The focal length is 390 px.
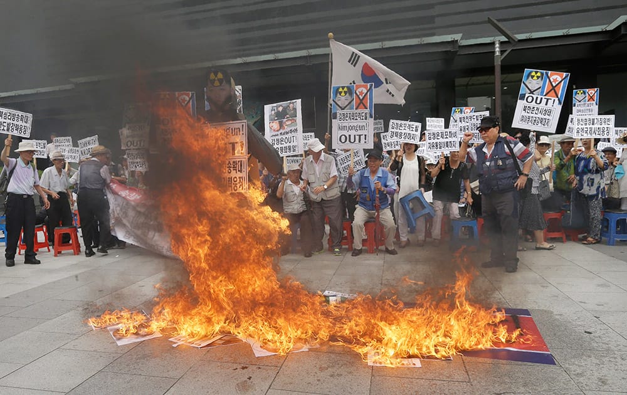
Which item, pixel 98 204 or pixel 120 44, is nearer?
pixel 120 44

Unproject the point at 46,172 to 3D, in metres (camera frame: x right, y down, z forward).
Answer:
(-5.66, -0.54, 8.16)

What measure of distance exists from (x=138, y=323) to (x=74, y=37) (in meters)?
2.53

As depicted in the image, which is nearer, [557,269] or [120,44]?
[120,44]

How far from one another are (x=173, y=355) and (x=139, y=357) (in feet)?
0.85

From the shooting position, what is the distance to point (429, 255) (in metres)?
6.36

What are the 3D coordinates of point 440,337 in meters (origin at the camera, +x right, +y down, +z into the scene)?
(0.98, 1.08, 2.97)

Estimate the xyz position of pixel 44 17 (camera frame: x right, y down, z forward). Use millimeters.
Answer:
(-1436, -958, 2057)

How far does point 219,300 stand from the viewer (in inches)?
132

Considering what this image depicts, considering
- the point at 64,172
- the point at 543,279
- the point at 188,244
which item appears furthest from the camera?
the point at 64,172

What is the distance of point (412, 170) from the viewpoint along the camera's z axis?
24.1ft

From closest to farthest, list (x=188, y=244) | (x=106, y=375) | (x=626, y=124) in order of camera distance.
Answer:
(x=106, y=375) → (x=188, y=244) → (x=626, y=124)

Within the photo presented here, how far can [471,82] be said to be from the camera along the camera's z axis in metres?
12.2

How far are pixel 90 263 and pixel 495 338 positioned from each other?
6.40 metres

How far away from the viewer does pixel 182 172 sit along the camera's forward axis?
3.27 metres

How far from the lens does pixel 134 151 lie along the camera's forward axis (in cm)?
300

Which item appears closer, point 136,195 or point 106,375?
point 106,375

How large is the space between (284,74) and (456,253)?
541 cm

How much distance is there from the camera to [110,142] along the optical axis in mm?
2699

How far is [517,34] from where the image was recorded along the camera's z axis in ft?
31.9

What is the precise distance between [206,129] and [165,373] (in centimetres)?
196

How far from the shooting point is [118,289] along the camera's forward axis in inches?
194

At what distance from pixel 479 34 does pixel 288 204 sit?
21.9 feet
